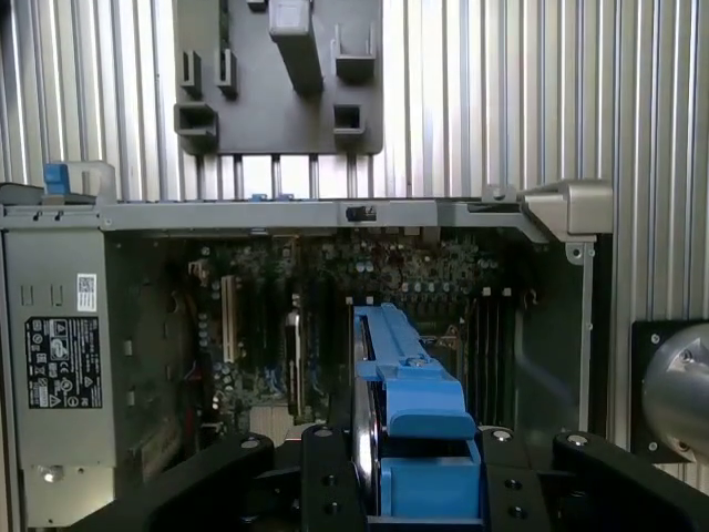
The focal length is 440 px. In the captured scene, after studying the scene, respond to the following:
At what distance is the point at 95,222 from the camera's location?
11.14 inches

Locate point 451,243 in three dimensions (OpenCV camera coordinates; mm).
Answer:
(96, -25, 438)

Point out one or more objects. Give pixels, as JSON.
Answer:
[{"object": "blue bracket", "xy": [417, 378]}]

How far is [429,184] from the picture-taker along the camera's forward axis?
453 mm

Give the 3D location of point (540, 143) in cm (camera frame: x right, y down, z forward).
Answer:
(19.2, -13.1, 45.2)

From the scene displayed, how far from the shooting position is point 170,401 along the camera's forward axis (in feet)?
1.277

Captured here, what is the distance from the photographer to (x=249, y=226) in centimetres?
28.4

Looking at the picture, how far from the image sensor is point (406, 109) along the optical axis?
0.448 metres

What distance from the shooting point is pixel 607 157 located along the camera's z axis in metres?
0.455

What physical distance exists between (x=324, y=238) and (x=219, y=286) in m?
0.114

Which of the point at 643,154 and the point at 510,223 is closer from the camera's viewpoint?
the point at 510,223

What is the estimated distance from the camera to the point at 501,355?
447 millimetres

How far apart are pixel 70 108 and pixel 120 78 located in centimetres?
6.0

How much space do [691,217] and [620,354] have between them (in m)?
0.165

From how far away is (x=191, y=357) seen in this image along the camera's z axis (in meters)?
0.429

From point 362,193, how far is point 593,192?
226 mm

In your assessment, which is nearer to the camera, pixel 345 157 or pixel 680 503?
pixel 680 503
